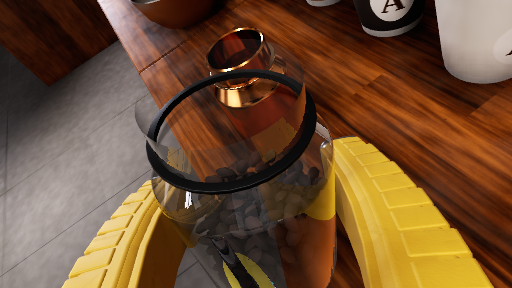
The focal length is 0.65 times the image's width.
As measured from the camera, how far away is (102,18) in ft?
8.544

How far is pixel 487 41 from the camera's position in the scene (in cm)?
24.5

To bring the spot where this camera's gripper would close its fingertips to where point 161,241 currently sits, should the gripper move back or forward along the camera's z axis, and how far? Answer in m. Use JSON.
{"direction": "back", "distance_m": 0.042}

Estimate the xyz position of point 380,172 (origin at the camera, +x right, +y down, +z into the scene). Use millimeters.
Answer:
(43, 10, 117)

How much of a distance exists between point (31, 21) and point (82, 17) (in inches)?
13.03

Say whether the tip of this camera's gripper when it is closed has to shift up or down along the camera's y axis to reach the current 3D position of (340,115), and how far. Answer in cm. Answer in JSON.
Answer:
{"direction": "up", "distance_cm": 4.7}

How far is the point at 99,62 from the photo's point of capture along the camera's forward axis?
8.636 ft

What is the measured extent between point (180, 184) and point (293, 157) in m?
0.034

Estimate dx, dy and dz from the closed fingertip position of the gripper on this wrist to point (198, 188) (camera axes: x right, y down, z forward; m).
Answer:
(-0.017, -0.007, -0.069)

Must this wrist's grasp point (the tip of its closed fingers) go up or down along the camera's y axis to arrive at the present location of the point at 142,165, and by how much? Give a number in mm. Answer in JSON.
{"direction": "down", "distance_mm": 91}

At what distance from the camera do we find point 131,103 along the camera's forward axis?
2129 mm

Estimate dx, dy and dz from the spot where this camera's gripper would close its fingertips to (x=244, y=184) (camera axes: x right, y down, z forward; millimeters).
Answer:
(-3, -9, -71)

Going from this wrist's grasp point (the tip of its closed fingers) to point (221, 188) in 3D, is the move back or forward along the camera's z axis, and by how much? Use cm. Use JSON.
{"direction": "back", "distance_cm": 7.1}

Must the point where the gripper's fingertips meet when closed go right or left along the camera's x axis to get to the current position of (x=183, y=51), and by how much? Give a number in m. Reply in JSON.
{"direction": "left", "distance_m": 0.105}

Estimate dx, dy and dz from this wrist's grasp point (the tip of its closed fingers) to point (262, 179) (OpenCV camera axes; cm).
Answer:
(0.2, -1.0, -7.1)

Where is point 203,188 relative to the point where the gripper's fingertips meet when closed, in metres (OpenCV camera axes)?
(-0.015, -0.007, -0.069)

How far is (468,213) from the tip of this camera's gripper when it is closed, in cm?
15.9

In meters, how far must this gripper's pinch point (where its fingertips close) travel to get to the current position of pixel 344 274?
0.115

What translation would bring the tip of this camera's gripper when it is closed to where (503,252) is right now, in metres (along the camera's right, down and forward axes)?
(0.153, 0.047, 0.042)
